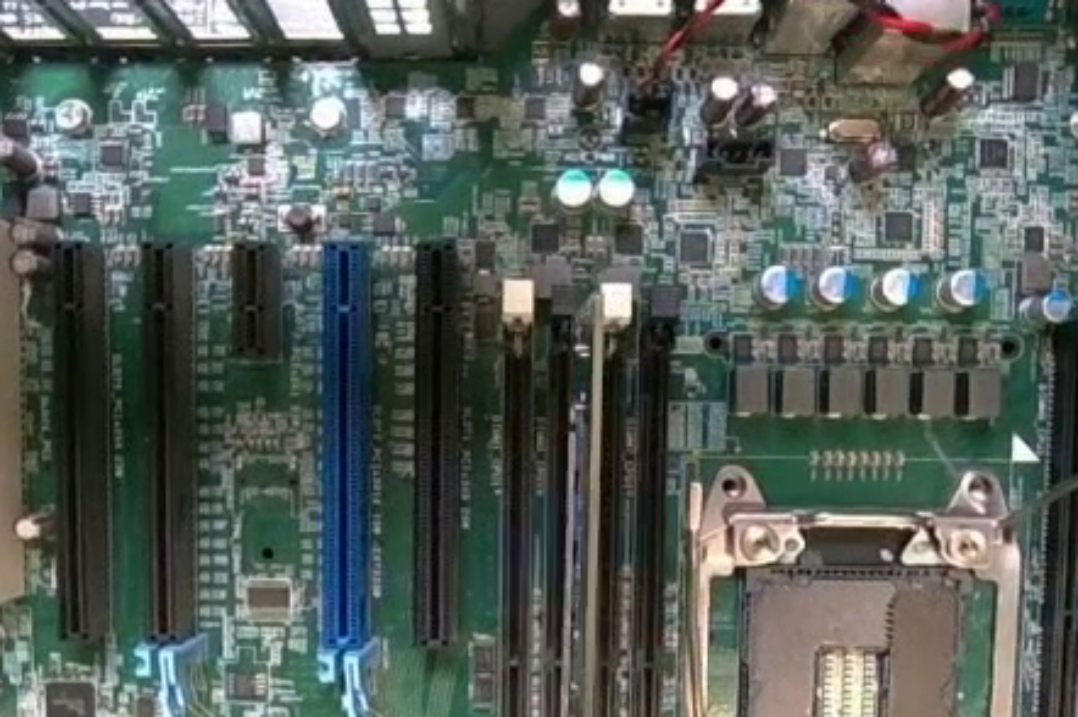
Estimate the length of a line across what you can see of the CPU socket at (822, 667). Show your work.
Real span ~ 7.7 cm
Edge pixels: (683, 665), (1015, 672)
Span in the image = sqrt((1015 - 683)**2 + (672 - 665)**2) = 332 px
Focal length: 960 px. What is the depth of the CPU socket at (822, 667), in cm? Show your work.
Distance from the camera = focal length * real span / span in the image = 960 * 7.7 / 332 = 22.3 cm
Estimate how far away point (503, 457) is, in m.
0.217
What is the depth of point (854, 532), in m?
0.217
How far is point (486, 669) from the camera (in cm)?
22.2
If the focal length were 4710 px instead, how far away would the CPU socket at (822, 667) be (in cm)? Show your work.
Distance from the camera = focal length * real span / span in the image = 4710 * 7.7 / 332 = 109.2 cm
